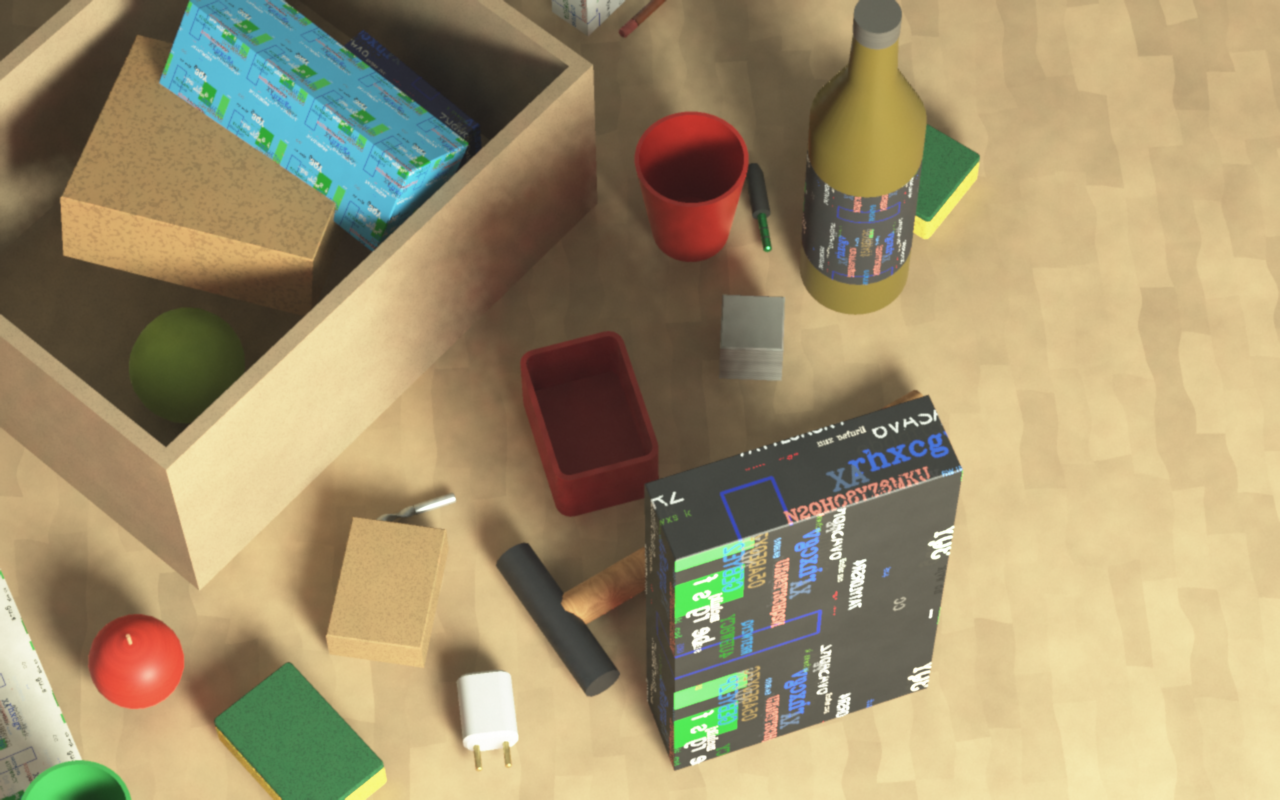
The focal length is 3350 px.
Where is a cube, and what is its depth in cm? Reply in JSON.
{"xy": [752, 337], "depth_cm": 225.8}
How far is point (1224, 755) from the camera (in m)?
2.153
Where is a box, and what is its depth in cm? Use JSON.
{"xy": [797, 580], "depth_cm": 196.4}
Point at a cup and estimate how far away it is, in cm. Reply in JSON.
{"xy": [691, 182], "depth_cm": 234.6}
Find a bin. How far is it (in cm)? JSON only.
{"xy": [589, 423], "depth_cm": 227.2}
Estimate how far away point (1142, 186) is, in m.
2.366
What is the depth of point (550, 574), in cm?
219.8
